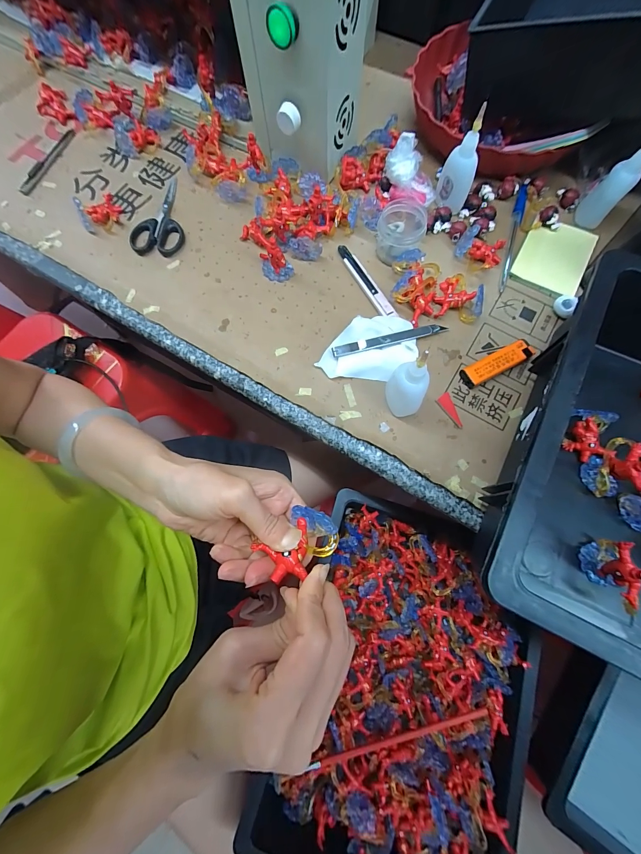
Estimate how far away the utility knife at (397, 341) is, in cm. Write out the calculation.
Edges: (332, 354), (446, 327)
Actual size across the view ≈ 12.9 cm
Apparent size = √((446 − 332)² + (354 − 327)²) = 117 px
Focal length ≈ 320 px
Depth = focal length × actual size ÷ apparent size = 320 × 12.9 ÷ 117 = 35.3 cm
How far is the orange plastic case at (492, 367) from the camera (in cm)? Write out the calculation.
Edges: (462, 381), (530, 346)
Actual size across the view ≈ 8.2 cm
Apparent size = √((530 − 462)² + (381 − 346)²) = 76 px
Depth = focal length × actual size ÷ apparent size = 320 × 8.2 ÷ 76 = 34.5 cm
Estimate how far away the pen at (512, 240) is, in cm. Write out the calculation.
Edges: (526, 183), (499, 292)
Actual size across the view ≈ 13.9 cm
Apparent size = √((526 − 499)² + (292 − 183)²) = 112 px
Depth = focal length × actual size ÷ apparent size = 320 × 13.9 ÷ 112 = 39.7 cm
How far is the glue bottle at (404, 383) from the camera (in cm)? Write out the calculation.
Edges: (428, 350), (396, 417)
Actual size across the view ≈ 6.9 cm
Apparent size = √((428 − 396)² + (417 − 350)²) = 74 px
Depth = focal length × actual size ÷ apparent size = 320 × 6.9 ÷ 74 = 29.8 cm
